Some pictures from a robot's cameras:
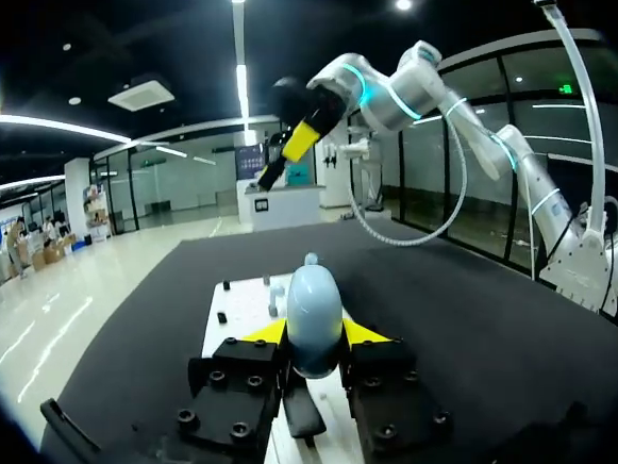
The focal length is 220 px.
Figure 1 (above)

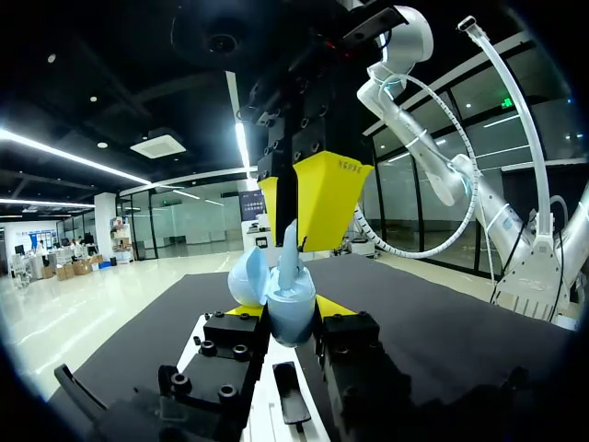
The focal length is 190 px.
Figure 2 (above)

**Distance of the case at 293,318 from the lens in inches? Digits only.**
3.3

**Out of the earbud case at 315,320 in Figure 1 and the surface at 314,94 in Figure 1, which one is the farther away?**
surface at 314,94 in Figure 1

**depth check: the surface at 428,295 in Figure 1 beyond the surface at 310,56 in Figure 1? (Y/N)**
N

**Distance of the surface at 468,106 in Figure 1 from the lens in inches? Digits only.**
18.1

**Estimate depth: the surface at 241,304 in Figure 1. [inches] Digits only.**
10.6

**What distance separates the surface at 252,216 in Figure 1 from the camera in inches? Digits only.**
98.1

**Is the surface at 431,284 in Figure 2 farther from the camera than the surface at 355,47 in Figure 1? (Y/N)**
N

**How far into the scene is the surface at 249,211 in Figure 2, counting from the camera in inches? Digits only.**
166.9

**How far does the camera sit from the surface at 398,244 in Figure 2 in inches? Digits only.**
116.3

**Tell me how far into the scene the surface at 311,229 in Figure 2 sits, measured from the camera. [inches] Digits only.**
2.9

